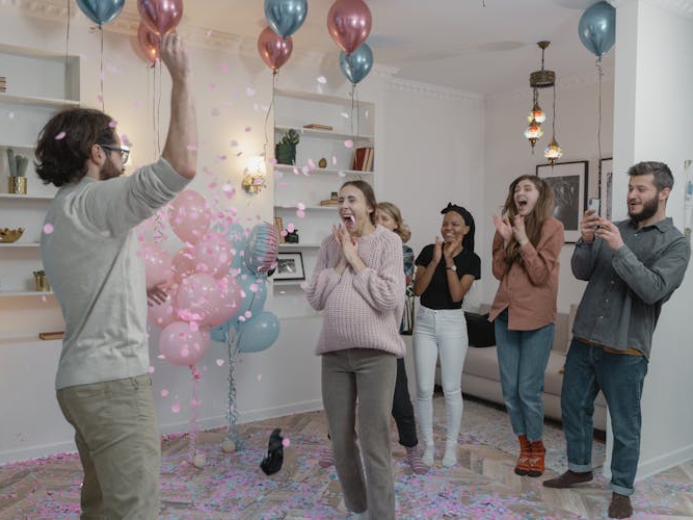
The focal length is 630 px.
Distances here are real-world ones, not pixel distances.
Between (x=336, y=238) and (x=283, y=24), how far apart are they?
156cm

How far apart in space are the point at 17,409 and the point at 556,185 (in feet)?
15.6

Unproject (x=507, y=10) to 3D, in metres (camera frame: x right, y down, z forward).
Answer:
(1.03, -1.59, 4.04)

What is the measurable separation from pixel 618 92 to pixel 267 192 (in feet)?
8.08

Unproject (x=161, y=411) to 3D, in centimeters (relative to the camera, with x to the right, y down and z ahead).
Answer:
(-119, 97, 400)

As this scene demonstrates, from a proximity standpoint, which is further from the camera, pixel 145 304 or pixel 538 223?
pixel 538 223

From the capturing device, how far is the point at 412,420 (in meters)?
3.38

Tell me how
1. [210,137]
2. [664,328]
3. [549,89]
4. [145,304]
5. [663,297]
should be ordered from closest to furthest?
[145,304] < [663,297] < [664,328] < [210,137] < [549,89]

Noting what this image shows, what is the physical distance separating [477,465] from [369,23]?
2.61 meters

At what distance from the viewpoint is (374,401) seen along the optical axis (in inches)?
92.7

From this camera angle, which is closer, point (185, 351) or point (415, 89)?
point (185, 351)

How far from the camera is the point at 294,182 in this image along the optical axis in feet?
16.8

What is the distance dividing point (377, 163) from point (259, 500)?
3.06 m

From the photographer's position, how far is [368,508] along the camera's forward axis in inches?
97.7

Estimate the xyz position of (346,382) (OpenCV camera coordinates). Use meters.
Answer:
(0.00, 0.47, 2.42)

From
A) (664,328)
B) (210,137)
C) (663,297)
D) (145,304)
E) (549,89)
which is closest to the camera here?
(145,304)

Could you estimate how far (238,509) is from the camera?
2.93 meters

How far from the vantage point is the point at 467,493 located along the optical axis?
3.14 m

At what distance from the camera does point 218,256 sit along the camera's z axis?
326 cm

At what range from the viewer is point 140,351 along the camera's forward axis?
1562mm

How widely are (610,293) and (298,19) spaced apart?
2167 millimetres

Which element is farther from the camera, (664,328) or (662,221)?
(664,328)

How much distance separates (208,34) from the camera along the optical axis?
4332 millimetres
